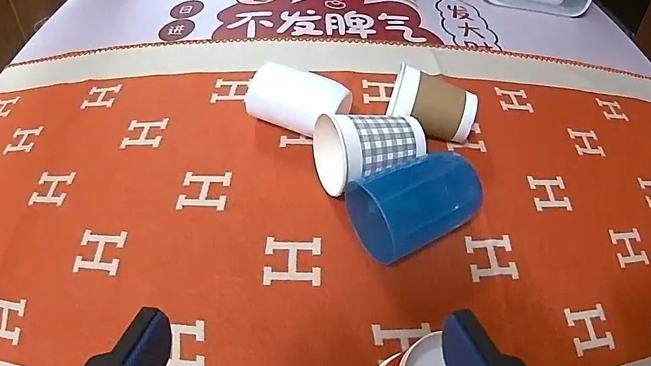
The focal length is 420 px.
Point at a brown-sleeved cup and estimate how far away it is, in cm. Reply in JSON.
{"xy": [435, 102], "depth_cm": 40.4}
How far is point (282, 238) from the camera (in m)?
0.37
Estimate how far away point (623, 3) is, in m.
2.13
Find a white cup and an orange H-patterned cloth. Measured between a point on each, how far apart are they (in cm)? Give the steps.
White cup: at (295, 99), depth ≈ 41.2 cm
Orange H-patterned cloth: at (114, 204), depth ≈ 39.0 cm
Difference across the image ≈ 21.0 cm
Depth difference = 41.2 - 39.0 = 2.2 cm
Total distance = sqrt(difference across the image^2 + depth difference^2) = sqrt(21.0^2 + 2.2^2) = 21.1 cm
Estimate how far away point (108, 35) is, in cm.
59.5
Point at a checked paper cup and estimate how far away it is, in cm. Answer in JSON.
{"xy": [366, 148], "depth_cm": 35.6}
